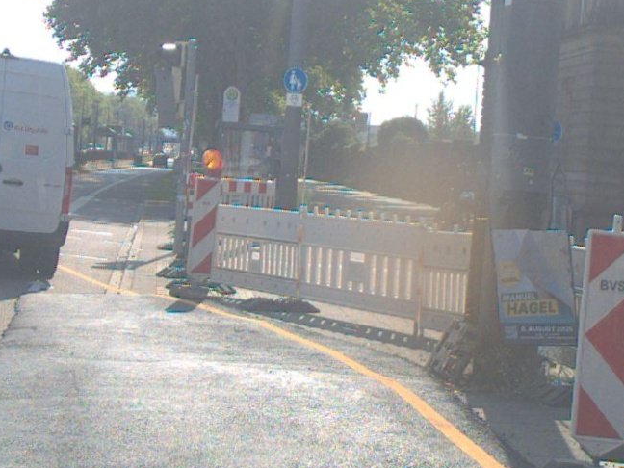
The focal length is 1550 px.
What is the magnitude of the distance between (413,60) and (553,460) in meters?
58.5

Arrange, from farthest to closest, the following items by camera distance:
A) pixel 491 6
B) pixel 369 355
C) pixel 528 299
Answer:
pixel 491 6
pixel 369 355
pixel 528 299

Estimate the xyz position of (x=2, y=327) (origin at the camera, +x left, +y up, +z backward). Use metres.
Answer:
(2.89, -0.83, -14.43)

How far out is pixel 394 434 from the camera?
8967 mm

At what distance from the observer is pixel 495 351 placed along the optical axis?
463 inches

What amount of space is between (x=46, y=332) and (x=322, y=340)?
2.47m

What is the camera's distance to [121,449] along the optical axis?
8.39 m

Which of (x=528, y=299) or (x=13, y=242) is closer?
(x=528, y=299)

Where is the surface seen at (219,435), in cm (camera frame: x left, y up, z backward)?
(53, -109, -883)

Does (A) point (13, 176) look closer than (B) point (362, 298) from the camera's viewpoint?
No

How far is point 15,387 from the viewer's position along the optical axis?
1057 centimetres

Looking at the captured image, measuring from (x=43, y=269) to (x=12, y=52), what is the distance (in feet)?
8.81

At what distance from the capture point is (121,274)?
2156 cm

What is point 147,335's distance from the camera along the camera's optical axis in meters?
13.6

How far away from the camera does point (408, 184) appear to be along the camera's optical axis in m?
74.7

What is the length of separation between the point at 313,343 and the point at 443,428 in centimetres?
433

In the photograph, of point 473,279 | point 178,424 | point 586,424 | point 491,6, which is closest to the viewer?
point 586,424

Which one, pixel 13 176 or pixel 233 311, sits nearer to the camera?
pixel 233 311

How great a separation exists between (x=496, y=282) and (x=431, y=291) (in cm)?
355

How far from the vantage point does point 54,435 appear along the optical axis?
29.3 ft

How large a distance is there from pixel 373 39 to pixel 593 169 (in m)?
21.6

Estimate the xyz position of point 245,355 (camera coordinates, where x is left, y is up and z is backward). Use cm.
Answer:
(54, -93, -1243)

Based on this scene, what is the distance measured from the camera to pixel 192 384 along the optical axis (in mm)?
10591
